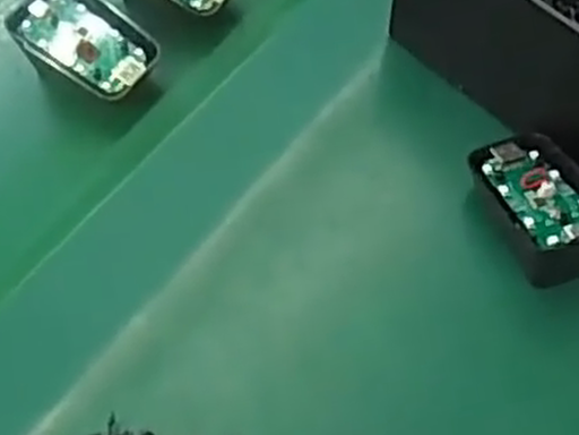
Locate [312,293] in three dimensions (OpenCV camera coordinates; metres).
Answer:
(0.011, 0.033, 0.389)

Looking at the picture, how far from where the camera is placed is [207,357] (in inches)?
14.72

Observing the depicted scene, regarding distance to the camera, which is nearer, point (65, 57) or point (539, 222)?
point (539, 222)

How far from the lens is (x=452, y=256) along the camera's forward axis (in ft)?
1.292

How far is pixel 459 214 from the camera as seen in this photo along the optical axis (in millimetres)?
403

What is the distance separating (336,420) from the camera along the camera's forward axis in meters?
0.365

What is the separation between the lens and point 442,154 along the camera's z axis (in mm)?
418

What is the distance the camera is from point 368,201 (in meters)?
0.407

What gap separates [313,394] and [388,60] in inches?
6.97

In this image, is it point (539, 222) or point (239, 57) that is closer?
point (539, 222)

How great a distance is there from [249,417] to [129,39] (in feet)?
0.643

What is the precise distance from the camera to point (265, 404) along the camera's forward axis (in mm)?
367

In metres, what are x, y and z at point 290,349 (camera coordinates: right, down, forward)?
(0.001, 0.056, 0.379)

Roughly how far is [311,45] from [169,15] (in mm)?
82

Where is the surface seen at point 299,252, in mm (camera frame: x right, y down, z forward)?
(5, 15, 396)

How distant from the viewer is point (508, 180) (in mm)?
385

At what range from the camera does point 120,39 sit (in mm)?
436

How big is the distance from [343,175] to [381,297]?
0.062m

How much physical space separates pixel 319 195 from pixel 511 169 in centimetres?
9.0

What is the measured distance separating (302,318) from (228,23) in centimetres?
17.9
